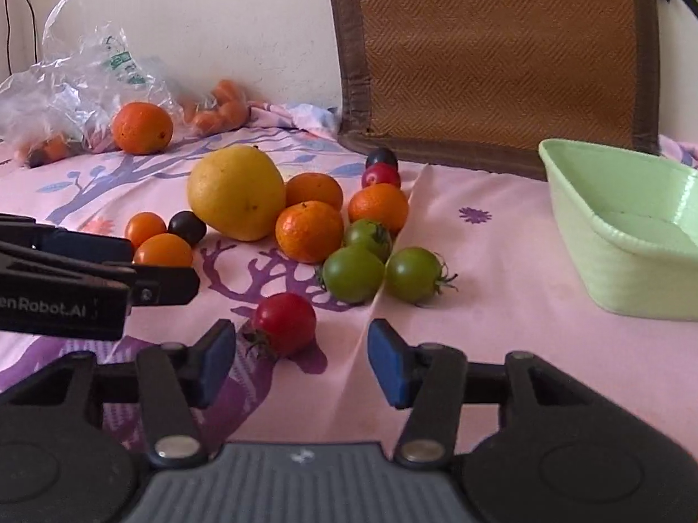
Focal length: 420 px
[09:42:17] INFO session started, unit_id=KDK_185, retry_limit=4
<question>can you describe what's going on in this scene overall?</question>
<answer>a black gripper with blue-tipped fingers is reaching over a pink patterned cloth, with a single red tomato between its fingers. behind it there's a mix of round fruit and tomatoes in yellow, orange, green and dark colours. clear plastic bags sit at the back left, and a pale green container is on the right.</answer>
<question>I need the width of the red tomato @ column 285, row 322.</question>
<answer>approximately 30mm</answer>
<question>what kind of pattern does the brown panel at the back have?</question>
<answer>it has a woven zigzag pattern with a darker brown border.</answer>
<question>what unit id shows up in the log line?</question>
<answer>KDK_185</answer>
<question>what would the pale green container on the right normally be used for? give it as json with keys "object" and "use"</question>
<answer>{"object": "pale green container", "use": "holding or storing small items"}</answer>
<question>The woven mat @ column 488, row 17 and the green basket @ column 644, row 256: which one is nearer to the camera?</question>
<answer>the green basket</answer>
